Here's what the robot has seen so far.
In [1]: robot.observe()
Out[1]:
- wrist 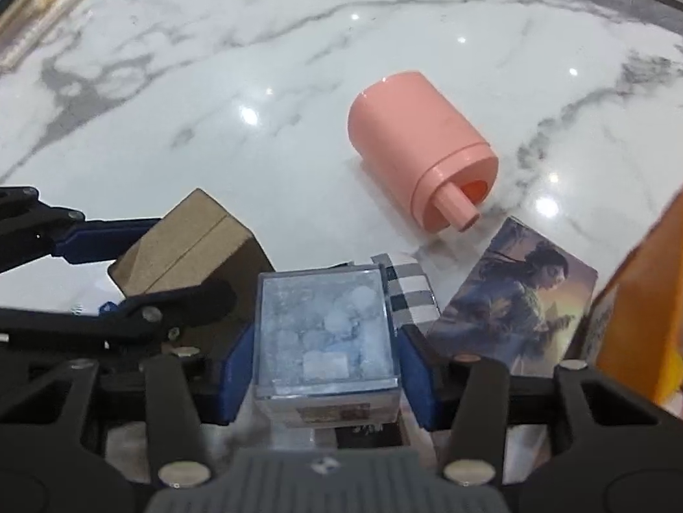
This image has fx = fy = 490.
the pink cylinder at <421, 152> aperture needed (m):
0.06
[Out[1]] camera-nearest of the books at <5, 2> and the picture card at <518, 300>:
picture card
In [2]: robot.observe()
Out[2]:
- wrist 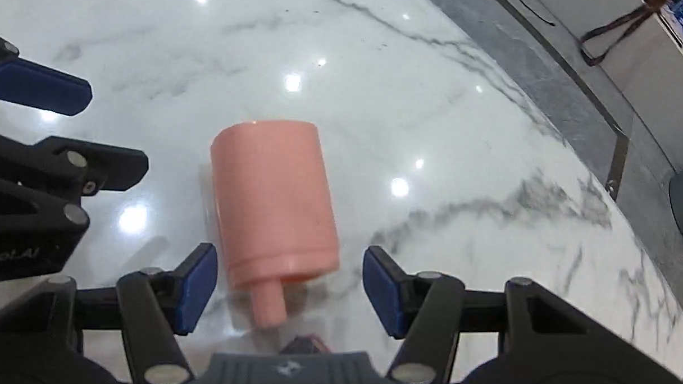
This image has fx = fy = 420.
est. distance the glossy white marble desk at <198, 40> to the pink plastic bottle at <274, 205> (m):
0.14
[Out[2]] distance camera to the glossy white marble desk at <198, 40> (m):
0.27
